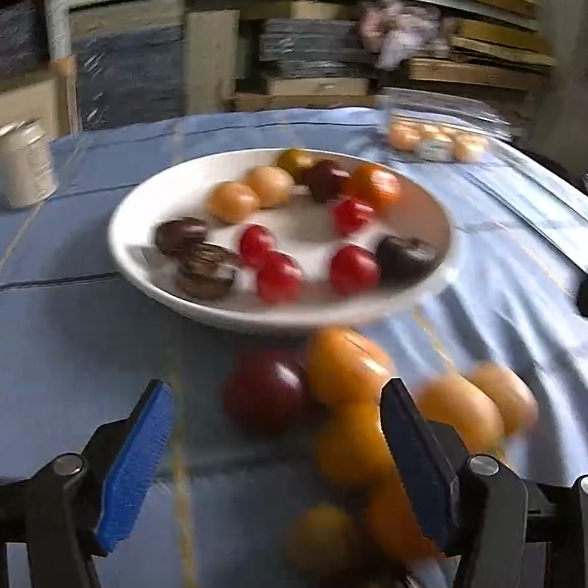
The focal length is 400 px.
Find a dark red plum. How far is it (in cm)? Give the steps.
Pixel: (266, 391)
Edge pixels: (254, 352), (274, 435)
Size in pixels = √((274 - 254)² + (435 - 352)²) = 85 px
Actual size ≈ 3.9 cm
Depth = focal length · actual size / size in pixels = 400 · 3.9 / 85 = 18.4 cm
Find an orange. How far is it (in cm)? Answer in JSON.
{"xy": [374, 186], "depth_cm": 30.7}
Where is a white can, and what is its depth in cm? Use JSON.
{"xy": [25, 161], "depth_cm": 34.5}
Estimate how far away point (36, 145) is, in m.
0.350
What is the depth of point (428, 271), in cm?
25.0
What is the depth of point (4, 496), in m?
0.061
